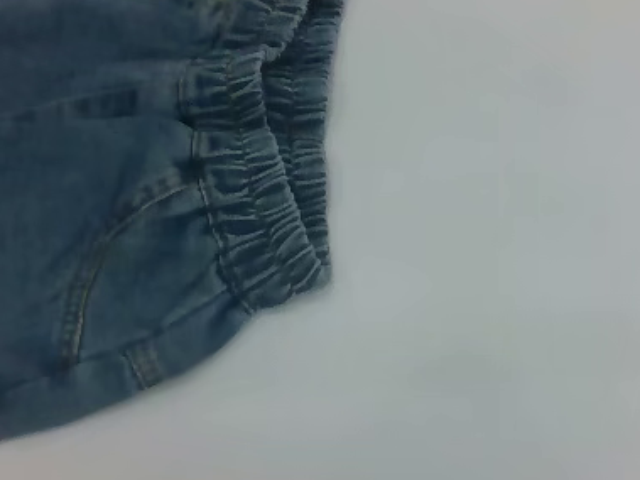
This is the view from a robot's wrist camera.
In this photo, does the point at x=524, y=112 lie less than 120 cm from the point the shot was taken from? Reply YES or NO.
Answer:
YES
How far back from the lens is the point at x=357, y=328? (Unit: centimetres)
Answer:
49.3
Between the point at x=387, y=436 and the point at x=92, y=384, how far is it? (Unit: centimetres)
Answer:
14.0
Tell me how far it is between the point at x=5, y=54 and the point at x=357, y=328. (Unit: centimetres)
Answer:
25.4
Need to know the nearer one: the point at x=387, y=436 or the point at x=573, y=134.
Answer:
point at x=387, y=436
depth check: the point at x=92, y=384 beyond the point at x=5, y=54? Reply YES or NO.
Answer:
NO
